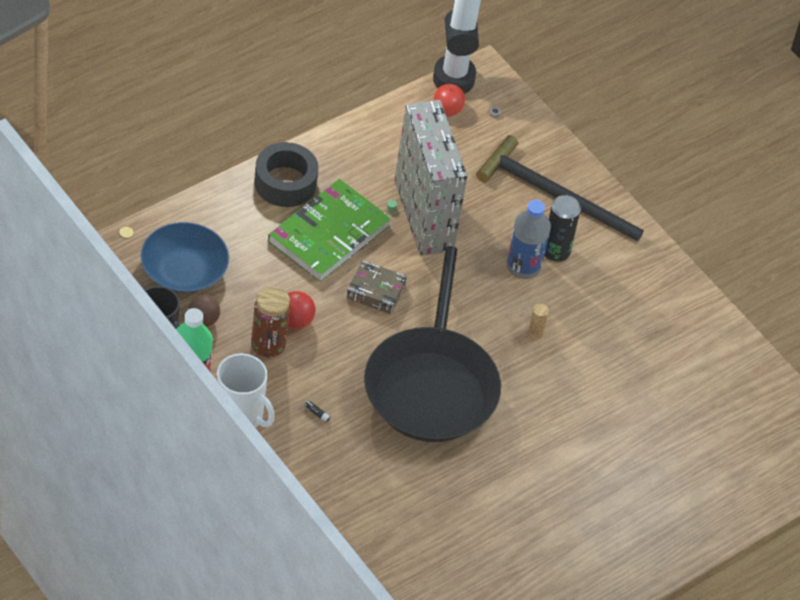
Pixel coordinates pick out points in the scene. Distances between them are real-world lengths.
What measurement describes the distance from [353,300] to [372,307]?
0.120ft

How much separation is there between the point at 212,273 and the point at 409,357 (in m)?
0.386

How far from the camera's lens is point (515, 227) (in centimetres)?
523.0

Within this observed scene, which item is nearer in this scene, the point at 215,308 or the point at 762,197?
the point at 215,308

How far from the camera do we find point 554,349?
5.218m

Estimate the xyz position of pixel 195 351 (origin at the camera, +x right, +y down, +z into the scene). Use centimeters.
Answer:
(-34.4, 8.7, 493.6)

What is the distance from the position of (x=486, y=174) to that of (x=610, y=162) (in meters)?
1.252

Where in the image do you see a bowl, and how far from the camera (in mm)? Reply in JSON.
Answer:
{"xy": [184, 256], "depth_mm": 5259}

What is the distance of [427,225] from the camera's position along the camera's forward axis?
206.68 inches

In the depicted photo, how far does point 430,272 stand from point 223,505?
74.5 centimetres

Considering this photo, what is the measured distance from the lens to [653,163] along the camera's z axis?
6.641m

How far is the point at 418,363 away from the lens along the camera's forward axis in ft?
16.944

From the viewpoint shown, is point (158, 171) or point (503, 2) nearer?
point (158, 171)

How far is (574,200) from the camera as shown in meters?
5.259

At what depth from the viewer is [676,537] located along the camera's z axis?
4.998 metres

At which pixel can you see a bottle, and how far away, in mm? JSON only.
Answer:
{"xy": [528, 242], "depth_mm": 5228}

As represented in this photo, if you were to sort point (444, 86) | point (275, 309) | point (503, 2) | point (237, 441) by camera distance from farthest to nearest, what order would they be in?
point (503, 2)
point (444, 86)
point (275, 309)
point (237, 441)

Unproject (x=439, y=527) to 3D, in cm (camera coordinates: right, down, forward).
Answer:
(6.7, 38.4, 496.2)

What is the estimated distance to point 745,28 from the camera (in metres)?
6.929
